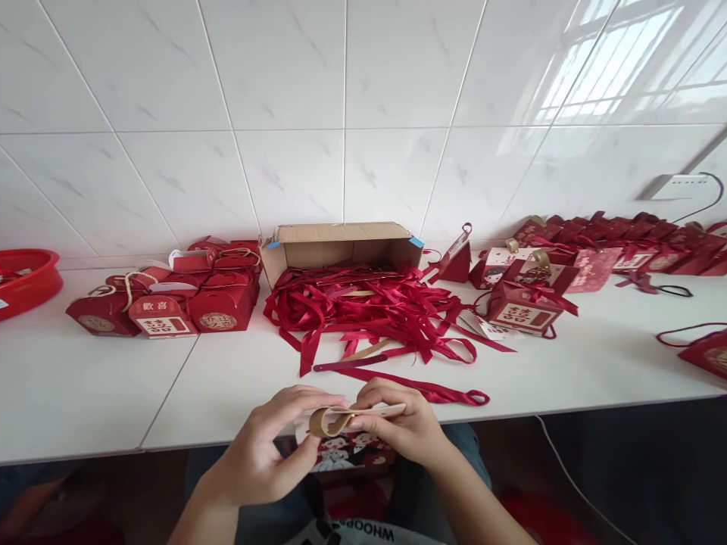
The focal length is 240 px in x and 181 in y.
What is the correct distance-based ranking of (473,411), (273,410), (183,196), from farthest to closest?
(183,196) > (473,411) > (273,410)

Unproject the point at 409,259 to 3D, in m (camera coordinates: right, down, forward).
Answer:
(0.109, -0.041, 0.600)

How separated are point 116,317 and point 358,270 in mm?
521

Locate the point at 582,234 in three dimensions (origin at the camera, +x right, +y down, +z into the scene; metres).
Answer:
(0.628, -0.145, 0.788)

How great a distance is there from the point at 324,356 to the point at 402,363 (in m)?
0.139

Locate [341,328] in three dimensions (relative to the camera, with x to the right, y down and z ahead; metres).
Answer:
(-0.047, 0.154, 0.498)

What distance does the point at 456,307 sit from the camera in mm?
599

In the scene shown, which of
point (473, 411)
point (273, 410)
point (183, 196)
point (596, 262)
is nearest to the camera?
point (273, 410)

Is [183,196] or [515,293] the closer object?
[515,293]

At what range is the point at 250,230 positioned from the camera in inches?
27.09

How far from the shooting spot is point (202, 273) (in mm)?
533

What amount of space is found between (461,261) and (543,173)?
1.351 feet

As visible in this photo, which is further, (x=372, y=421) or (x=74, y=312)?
(x=74, y=312)

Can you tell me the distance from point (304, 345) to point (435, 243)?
604 mm

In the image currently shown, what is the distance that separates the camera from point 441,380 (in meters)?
0.414

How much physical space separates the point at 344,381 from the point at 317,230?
0.390 meters

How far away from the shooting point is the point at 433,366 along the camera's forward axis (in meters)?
0.441

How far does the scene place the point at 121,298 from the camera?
16.37 inches

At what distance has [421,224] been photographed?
2.560ft

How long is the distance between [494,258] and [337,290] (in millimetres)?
403

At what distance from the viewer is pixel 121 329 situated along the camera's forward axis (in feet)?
1.394

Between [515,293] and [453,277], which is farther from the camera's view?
[453,277]

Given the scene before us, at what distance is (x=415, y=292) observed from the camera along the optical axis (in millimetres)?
570
